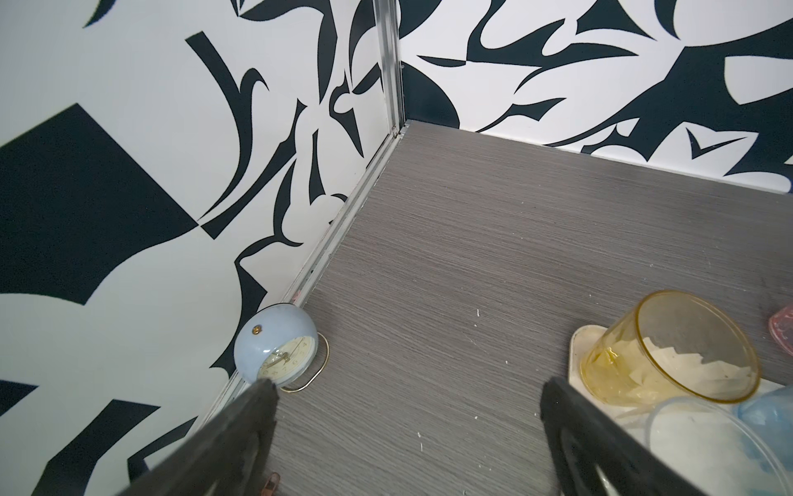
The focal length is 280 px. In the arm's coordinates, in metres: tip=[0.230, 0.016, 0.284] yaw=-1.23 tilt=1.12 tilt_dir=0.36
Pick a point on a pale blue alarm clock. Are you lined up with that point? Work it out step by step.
Pale blue alarm clock: at (277, 350)
Where the gripper would land, going straight down: (413, 445)
Gap right in the image ≈ -0.141 m
Gap up in the image ≈ 0.074 m
Image right, in the arm's axes = (cos(yaw), sin(yaw)) = (cos(-1.23), sin(-1.23)) = (0.334, -0.942)
Image up, in the arm's axes = (-sin(yaw), cos(yaw)) = (0.942, 0.334)
Move = gap right × image right + gap up × image up = -0.141 × (0.334, -0.942) + 0.074 × (0.942, 0.334) = (0.023, 0.158) m
New position = tip + move = (0.230, 0.016) + (0.023, 0.158) = (0.253, 0.174) m
Distance to move = √(0.023² + 0.158²) = 0.160 m
Lined up (within 0.02 m)? 0.160 ≥ 0.02, so no
